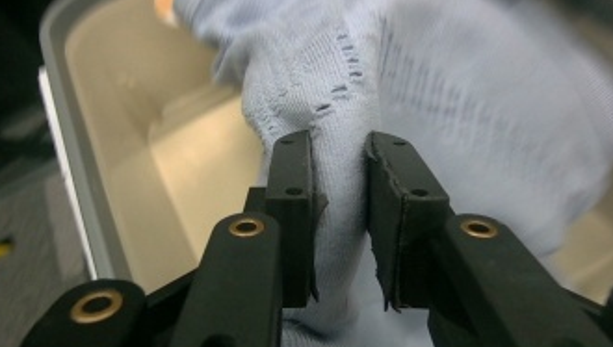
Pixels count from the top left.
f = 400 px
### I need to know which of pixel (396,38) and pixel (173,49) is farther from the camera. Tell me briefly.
Pixel (173,49) is further away.

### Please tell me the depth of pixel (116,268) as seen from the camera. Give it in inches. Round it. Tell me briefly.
5 inches or so.

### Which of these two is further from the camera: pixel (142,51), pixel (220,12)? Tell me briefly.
It would be pixel (142,51).

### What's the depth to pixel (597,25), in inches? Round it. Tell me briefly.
That's 6 inches.

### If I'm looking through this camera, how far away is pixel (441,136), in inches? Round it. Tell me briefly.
Depth: 5 inches.

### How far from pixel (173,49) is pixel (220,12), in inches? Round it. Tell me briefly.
Around 3 inches.

